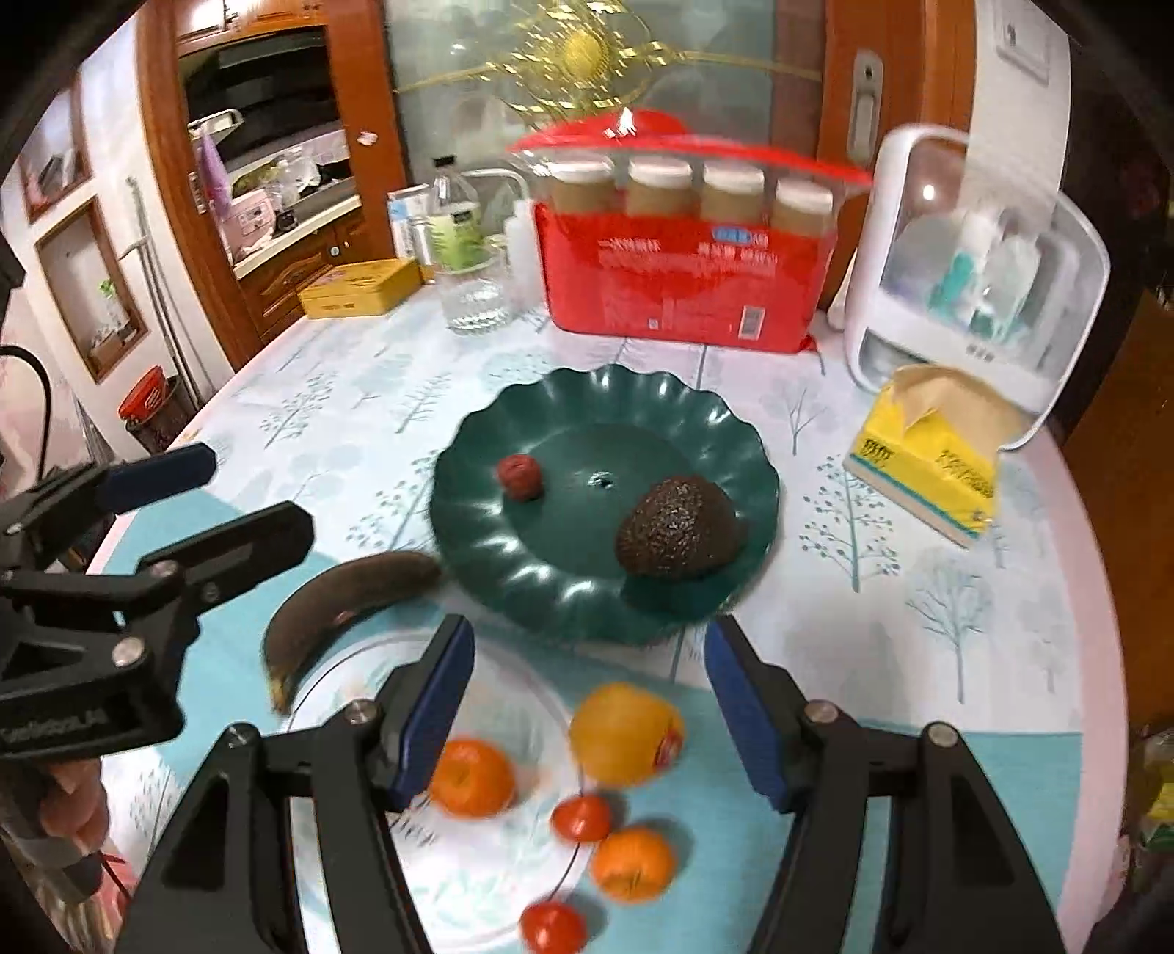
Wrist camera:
- Give me the width of the dark green plate, please. Measure in millimeters.
- ~234 millimeters
- How far apart, point to point, are the yellow tissue box at (x=356, y=289) and the avocado at (x=682, y=531) in millimeters?
- ~560 millimeters
- Could a parallel gripper set to 160 millimeters close around the avocado?
- yes
- How far away from the viewer does the yellow tissue box at (x=356, y=289) sit in millimeters?
- ~512 millimeters
- What's the depth of the avocado in this frame in millimeters?
- ~238 millimeters
- If I'm looking through this camera, how far away is the red tomato at (x=580, y=820) in millimeters?
- ~173 millimeters
